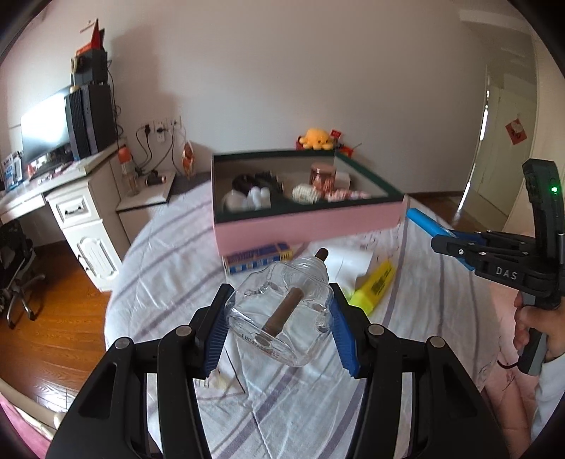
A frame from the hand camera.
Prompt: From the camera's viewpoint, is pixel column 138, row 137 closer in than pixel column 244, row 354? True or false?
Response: false

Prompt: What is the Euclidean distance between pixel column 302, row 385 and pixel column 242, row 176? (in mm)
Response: 363

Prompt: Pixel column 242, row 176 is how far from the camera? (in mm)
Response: 408

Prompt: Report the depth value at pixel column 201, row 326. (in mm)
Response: 78

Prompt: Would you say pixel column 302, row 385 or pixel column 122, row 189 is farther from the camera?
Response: pixel column 122, row 189

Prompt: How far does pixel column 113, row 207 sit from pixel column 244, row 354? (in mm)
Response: 1083

